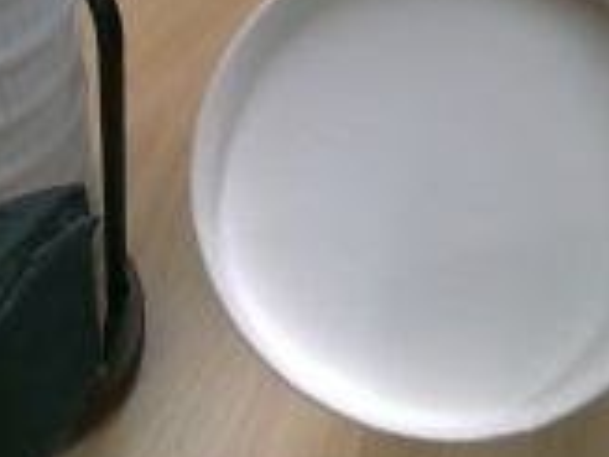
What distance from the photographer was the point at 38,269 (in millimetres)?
81

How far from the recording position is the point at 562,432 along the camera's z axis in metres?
0.264

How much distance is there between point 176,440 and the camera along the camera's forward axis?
249mm

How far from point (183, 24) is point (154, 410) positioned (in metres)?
0.213

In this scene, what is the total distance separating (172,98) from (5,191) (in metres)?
0.188

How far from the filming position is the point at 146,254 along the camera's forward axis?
0.296m

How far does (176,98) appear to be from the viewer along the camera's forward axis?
35.7cm

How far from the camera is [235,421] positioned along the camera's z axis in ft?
0.836

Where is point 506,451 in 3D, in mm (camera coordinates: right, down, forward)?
(65, 71, 258)

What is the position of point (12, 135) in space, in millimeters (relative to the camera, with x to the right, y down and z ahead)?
(-61, -20, 171)

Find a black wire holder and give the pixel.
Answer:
(109, 91)

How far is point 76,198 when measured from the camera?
0.094 meters

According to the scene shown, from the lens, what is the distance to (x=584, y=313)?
0.134 m
